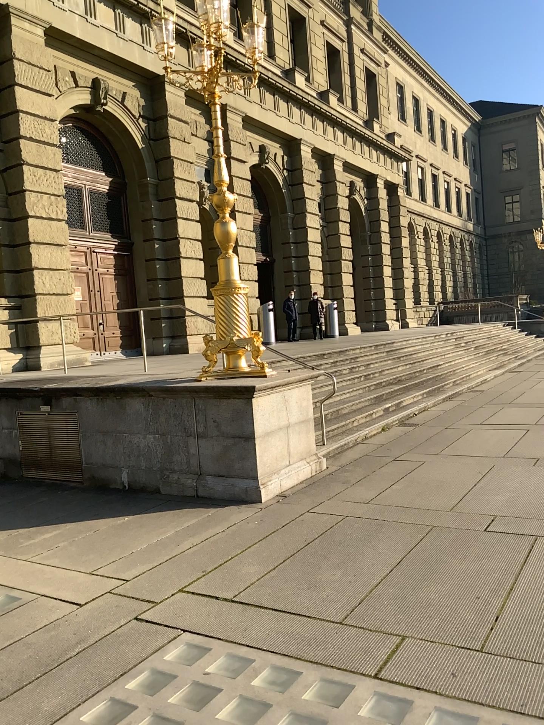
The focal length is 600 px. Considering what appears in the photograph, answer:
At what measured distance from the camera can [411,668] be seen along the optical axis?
2.75 metres

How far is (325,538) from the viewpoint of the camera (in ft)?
14.7

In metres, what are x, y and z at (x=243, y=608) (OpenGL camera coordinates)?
(-0.16, -1.46, -3.46)

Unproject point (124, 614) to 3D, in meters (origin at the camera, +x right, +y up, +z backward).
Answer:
(-0.85, -1.52, -3.51)

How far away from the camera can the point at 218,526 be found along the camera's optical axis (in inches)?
195

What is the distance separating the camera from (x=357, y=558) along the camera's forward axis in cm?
405

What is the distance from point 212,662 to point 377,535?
1836 millimetres

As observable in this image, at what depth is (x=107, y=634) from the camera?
3297 mm

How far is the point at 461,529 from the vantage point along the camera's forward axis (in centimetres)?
438

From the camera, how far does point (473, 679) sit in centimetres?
262

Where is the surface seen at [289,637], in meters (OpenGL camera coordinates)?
(0.09, -1.46, -3.10)

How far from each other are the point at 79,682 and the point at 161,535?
79.0 inches

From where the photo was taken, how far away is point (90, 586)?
3.92 metres

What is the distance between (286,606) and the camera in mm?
3449
